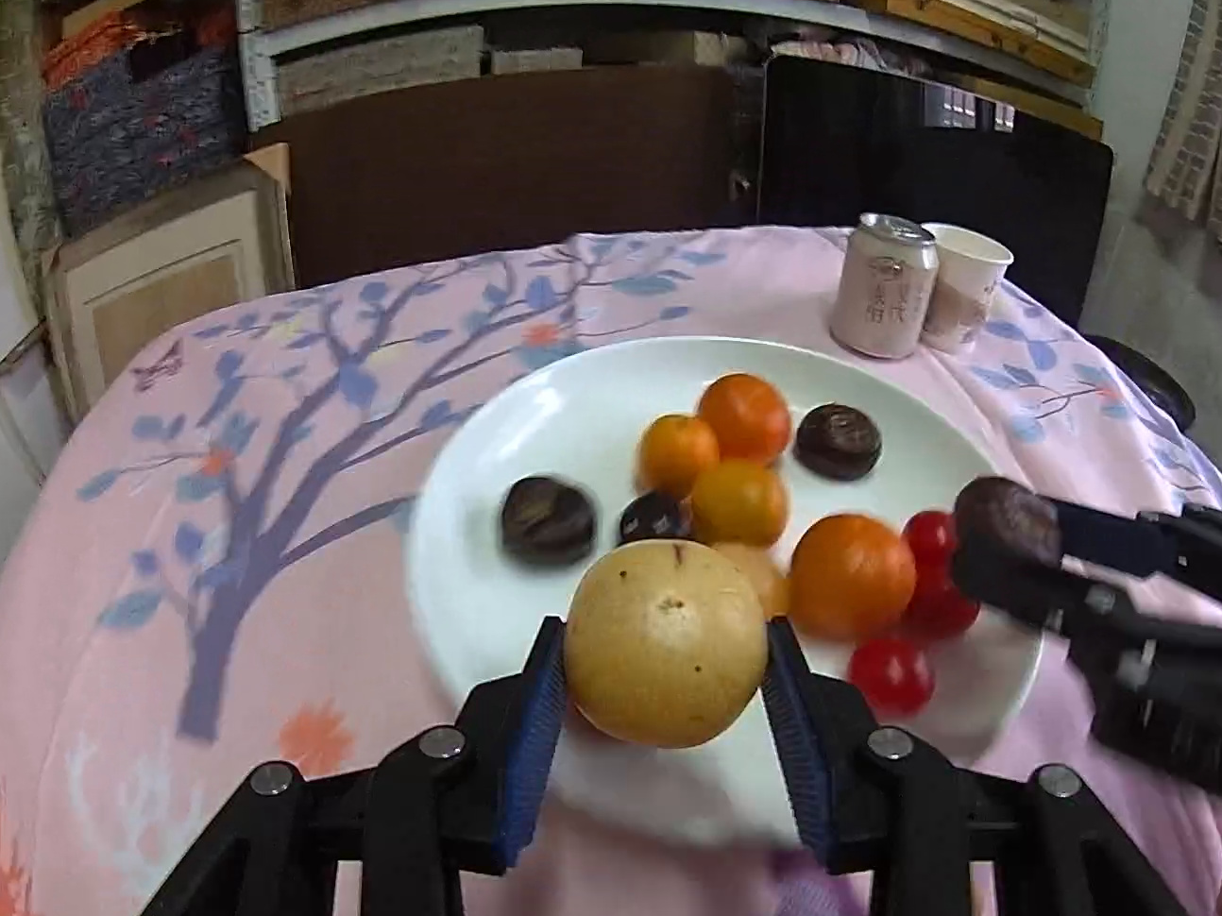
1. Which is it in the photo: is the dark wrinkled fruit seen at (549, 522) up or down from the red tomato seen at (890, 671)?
up
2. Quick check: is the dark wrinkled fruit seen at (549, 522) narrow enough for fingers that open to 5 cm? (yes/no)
yes
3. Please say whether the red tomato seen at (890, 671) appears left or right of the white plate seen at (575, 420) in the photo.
right
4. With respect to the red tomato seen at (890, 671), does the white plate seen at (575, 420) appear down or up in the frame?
up
